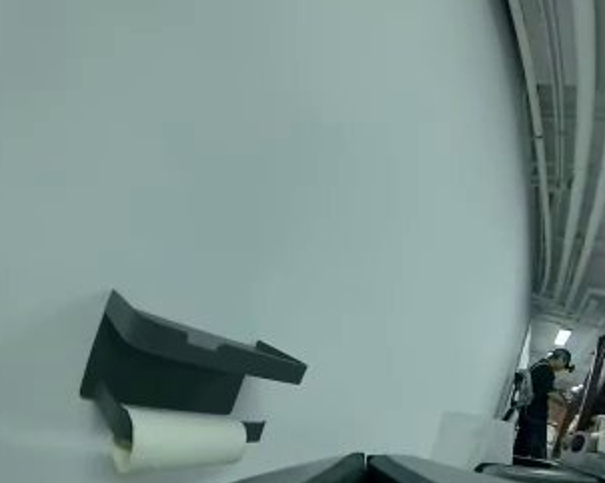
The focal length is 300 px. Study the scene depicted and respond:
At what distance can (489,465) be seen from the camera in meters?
0.146

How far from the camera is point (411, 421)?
2.362ft

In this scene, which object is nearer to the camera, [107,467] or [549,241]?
[107,467]

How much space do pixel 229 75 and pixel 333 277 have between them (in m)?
0.284

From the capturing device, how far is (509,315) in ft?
5.982

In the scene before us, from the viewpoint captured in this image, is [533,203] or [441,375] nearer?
[441,375]

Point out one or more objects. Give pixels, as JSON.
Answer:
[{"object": "holder", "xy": [185, 367]}]

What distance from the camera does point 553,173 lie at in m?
1.596

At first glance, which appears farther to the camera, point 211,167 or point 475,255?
point 475,255

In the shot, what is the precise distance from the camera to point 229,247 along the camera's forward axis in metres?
0.320

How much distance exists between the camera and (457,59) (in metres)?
0.701

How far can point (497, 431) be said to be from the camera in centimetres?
16.6

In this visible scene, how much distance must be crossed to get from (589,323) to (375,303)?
4.769 metres

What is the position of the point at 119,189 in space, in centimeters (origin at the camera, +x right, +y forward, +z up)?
(-15.2, 24.5, 4.7)

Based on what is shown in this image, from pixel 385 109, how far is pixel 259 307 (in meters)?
0.380

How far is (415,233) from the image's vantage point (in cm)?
60.4

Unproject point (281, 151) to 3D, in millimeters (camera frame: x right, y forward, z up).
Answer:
(-25, 358, 104)

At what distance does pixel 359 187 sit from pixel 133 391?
15.48 inches
